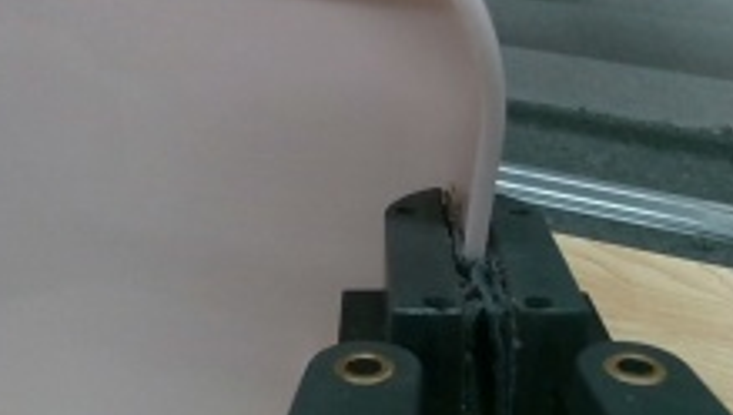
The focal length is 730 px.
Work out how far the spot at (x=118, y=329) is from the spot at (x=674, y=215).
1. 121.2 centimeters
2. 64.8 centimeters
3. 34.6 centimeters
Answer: 1. 121.2 centimeters
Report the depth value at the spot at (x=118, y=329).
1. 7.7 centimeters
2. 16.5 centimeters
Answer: 2. 16.5 centimeters
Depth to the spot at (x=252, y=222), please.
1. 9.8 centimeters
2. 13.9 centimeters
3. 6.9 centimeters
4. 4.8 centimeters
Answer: 2. 13.9 centimeters
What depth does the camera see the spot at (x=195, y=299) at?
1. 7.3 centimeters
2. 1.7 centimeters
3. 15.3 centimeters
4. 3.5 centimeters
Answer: 3. 15.3 centimeters
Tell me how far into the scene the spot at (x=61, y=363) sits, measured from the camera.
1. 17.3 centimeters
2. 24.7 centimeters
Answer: 1. 17.3 centimeters
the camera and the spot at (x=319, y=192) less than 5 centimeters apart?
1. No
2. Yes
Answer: 1. No
